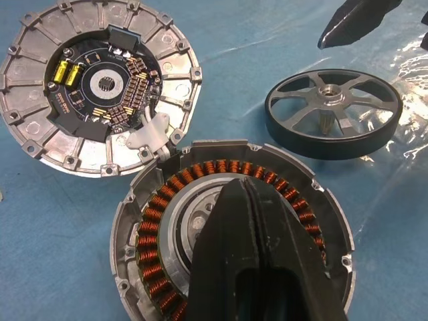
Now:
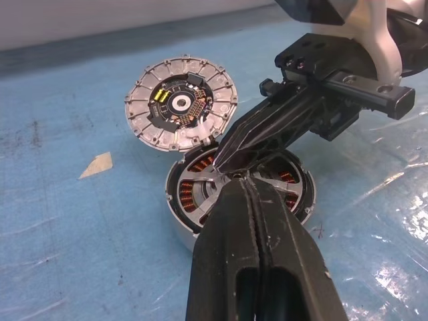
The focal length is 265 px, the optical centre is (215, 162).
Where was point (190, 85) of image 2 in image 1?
[117, 51]
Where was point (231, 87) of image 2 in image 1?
[187, 52]
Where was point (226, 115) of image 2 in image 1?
[187, 102]
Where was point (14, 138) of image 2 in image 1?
out of view
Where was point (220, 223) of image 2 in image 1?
on the gripper
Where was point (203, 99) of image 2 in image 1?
[144, 76]
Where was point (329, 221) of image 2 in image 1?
hidden
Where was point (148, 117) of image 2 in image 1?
[49, 117]
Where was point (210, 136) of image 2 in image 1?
[168, 143]
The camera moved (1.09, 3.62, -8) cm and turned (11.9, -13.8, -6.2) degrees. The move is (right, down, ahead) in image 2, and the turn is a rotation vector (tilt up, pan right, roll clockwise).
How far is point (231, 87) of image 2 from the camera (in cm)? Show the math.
Match in image 1: (187, 52)
Lens distortion: small
Without the rotation = (187, 52) rotated by (-11.9, 13.8, 6.2) degrees = (260, 113)
Shift in x = 260 - 231 = 29 px
Pixels from centre = 260 - 215 = 45 px
Depth = (focal length * move right - pixels from centre * move ahead) / shift = (265 * 1.09 - 45 * (-8)) / 29 = (288.85 - (-360)) / 29 = 648.85 / 29 = 22.4 cm
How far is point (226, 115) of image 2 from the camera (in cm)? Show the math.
Match in image 1: (187, 102)
Lens distortion: small
Without the rotation = (187, 102) rotated by (-11.9, 13.8, 6.2) degrees = (255, 159)
Shift in y = 159 - 115 = 44 px
Pixels from centre = 159 - 162 = -3 px
Depth = (focal length * move down - pixels from centre * move ahead) / shift = (265 * 3.62 - (-3) * (-8)) / 44 = (959.3 - 24) / 44 = 935.3 / 44 = 21.3 cm
